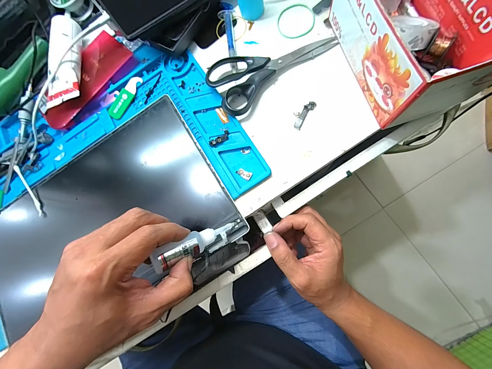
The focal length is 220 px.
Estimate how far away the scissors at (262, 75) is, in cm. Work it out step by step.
Edge pixels: (230, 115), (335, 36)
Real size across the line of sight: about 17.6 cm
Size in pixels = sqrt((335 - 230)^2 + (115 - 36)^2) = 131 px
Distance = focal length * real size / size in pixels = 220 * 17.6 / 131 = 29.6 cm
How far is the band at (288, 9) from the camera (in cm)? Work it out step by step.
Edge pixels: (276, 22), (315, 22)
Real size across the line of sight: about 5.3 cm
Size in pixels = 315 - 276 = 39 px
Distance = focal length * real size / size in pixels = 220 * 5.3 / 39 = 29.9 cm
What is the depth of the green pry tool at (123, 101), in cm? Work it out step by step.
Edge pixels: (139, 77), (112, 117)
Real size across the line of sight: about 7.3 cm
Size in pixels = sqrt((139 - 112)^2 + (117 - 77)^2) = 48 px
Distance = focal length * real size / size in pixels = 220 * 7.3 / 48 = 33.5 cm
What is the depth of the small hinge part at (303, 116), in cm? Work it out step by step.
Edge pixels: (313, 101), (295, 128)
Real size across the line of sight: about 4.2 cm
Size in pixels = sqrt((313 - 295)^2 + (128 - 101)^2) = 32 px
Distance = focal length * real size / size in pixels = 220 * 4.2 / 32 = 28.9 cm
